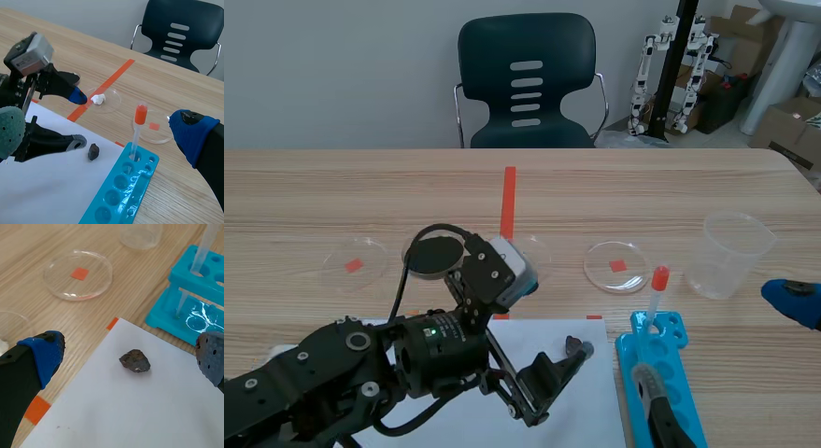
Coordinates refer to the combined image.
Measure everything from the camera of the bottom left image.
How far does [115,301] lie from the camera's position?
22.7 cm

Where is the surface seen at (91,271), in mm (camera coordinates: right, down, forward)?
(-28, -89, 254)

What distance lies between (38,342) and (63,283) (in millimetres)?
171

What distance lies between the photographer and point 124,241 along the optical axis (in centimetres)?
28.6

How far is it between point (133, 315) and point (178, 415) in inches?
4.57

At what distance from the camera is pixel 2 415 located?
0.229ft

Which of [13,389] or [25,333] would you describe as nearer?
[13,389]

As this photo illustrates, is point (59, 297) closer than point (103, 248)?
Yes

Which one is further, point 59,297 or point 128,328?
point 59,297

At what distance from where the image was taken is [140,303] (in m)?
0.226

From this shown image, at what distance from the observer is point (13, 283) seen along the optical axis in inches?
9.49

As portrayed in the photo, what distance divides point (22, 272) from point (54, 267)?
0.043m

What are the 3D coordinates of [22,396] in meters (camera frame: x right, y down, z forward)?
(-0.040, 0.027, 0.082)

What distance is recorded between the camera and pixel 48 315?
0.215 metres

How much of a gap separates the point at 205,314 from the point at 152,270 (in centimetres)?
10.2

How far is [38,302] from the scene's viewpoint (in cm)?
22.4

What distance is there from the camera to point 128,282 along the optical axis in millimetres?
245

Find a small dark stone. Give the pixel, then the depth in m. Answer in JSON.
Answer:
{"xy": [134, 361], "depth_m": 0.164}
